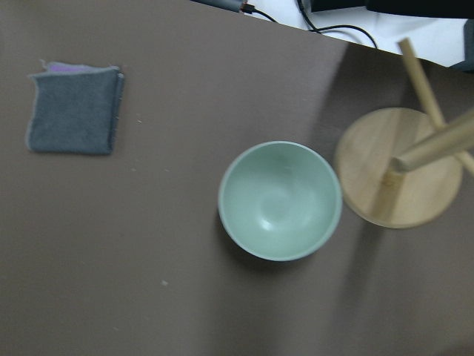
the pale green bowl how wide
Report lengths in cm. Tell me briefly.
Just about 13.6cm.
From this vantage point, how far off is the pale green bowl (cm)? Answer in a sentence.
It's 42.8cm away.
